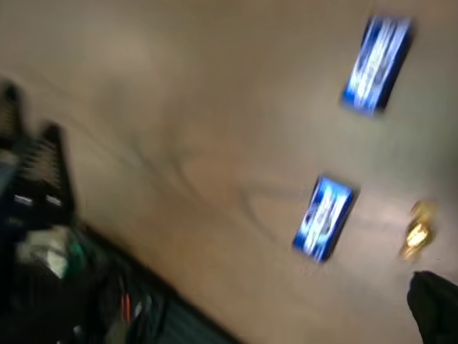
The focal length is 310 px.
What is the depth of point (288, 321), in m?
0.351
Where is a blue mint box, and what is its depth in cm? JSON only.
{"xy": [386, 39], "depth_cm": 26.5}
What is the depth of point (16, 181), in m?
0.238
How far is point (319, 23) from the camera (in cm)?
31.5
